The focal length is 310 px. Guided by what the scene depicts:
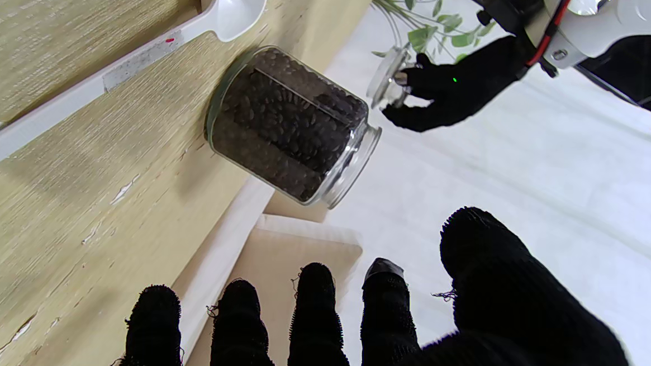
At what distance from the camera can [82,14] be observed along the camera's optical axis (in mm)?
109

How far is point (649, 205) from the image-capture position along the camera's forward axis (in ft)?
2.836

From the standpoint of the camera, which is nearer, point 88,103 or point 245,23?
point 88,103

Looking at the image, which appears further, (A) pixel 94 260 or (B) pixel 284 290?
(B) pixel 284 290

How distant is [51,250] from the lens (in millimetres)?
163

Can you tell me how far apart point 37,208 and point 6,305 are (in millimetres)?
65

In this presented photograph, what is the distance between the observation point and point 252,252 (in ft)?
1.875

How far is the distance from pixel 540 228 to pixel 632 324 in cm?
26.5

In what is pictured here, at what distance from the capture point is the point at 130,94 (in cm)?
15.7

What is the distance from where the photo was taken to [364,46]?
91.8 cm

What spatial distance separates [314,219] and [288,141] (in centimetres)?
38.5

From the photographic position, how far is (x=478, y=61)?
13.85 inches

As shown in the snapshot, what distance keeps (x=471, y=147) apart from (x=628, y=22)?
1.845ft

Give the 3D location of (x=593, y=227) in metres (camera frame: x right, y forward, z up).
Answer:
(0.655, 0.777, -0.110)

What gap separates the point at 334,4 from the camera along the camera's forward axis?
480mm

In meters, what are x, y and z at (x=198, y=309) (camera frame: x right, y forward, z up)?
(-0.218, 0.507, -0.217)

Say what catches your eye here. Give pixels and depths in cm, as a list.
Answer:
- jar [292, 126]: 25.2 cm
- scoop [124, 71]: 13.2 cm

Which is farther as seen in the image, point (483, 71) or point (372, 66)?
point (372, 66)
